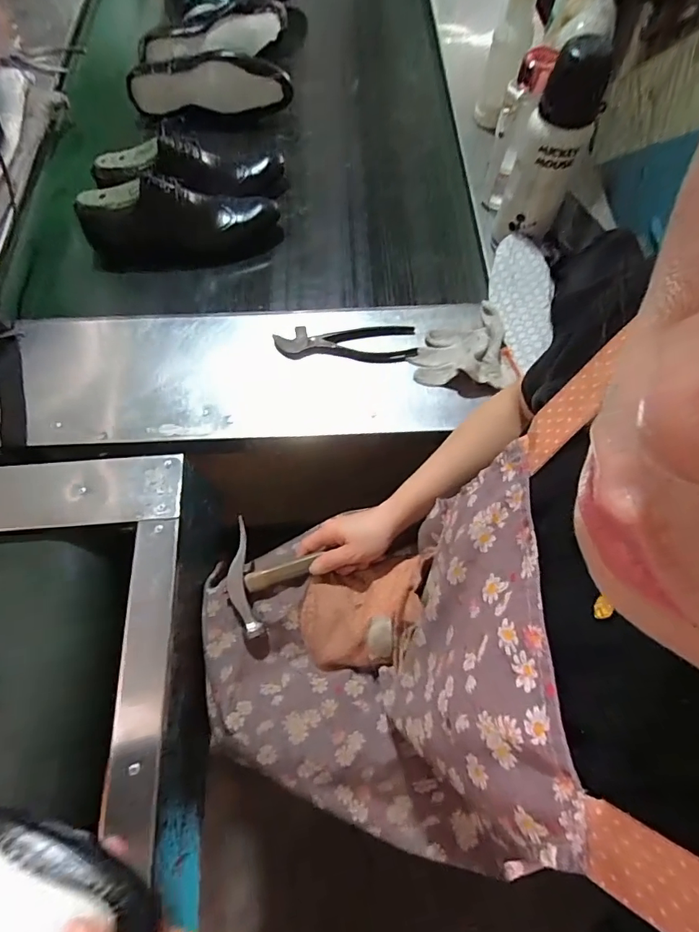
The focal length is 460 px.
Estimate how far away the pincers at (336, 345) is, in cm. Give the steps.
Endpoints: (275, 347), (417, 348)
Physical size ≈ 19.8 cm
Size in the image = √((417 − 275)² + (348 − 347)²) = 142 px
Depth = focal length × physical size ÷ size in the image = 460 × 19.8 ÷ 142 = 64.1 cm
